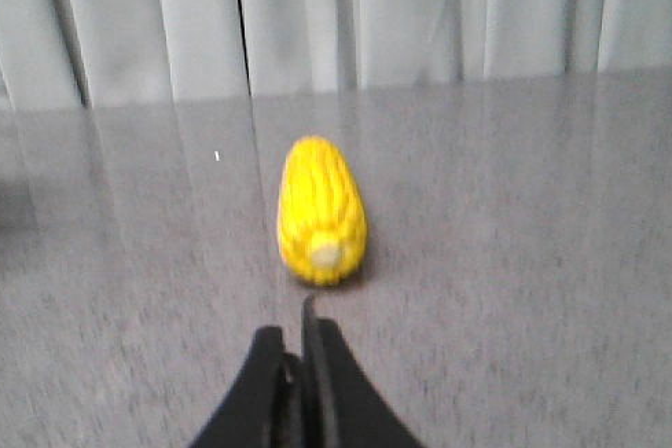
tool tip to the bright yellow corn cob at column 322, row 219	253 millimetres.
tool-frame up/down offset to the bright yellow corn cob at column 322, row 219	Down by 73 millimetres.
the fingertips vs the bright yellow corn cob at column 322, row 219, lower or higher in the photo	Lower.
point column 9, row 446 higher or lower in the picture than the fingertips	Lower.
